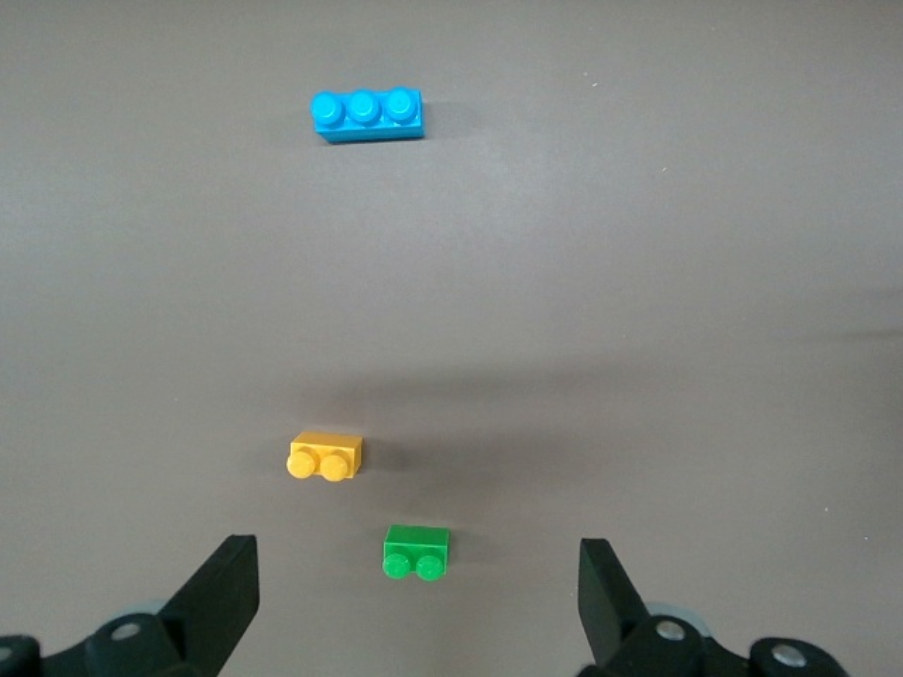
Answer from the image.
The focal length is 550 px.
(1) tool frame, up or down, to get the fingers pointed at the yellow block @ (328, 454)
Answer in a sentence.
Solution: In the gripper's frame, the vertical direction toward the yellow block @ (328, 454) is down.
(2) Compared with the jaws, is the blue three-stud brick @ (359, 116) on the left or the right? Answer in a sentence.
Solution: The lateral correction needed for the blue three-stud brick @ (359, 116) is to the left.
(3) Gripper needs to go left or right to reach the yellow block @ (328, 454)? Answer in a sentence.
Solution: In this image, the yellow block @ (328, 454) sits on the gripper's left.
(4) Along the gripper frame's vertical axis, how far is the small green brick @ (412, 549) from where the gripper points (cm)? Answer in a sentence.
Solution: The TCP, moving up or down in the gripper's frame to center on the small green brick @ (412, 549), needs to go 16.9 centimetres down.
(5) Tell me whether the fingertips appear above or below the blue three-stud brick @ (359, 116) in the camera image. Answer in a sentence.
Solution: The fingertips appear below the blue three-stud brick @ (359, 116) in the camera image.
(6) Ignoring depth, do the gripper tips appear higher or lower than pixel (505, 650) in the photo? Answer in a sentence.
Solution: The gripper tips are higher in the photo.
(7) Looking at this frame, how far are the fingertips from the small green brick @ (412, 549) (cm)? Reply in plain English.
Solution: Straight-line range from the fingertips to the small green brick @ (412, 549): 39.5 centimetres.
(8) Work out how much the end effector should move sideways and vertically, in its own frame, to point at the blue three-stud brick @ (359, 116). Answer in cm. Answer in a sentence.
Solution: The alignment correction needed for the blue three-stud brick @ (359, 116) in the gripper's own frame is 7.2 centimetres left and 22.8 centimetres up.
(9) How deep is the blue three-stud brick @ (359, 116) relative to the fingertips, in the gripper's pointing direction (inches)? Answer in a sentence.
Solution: Depth-wise, along the approach, the blue three-stud brick @ (359, 116) lies in front of the fingers by 12.5 inches.
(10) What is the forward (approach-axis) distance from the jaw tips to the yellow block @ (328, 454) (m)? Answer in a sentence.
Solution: The gripper's remaining advance to be level with the yellow block @ (328, 454) is 0.347 metres.
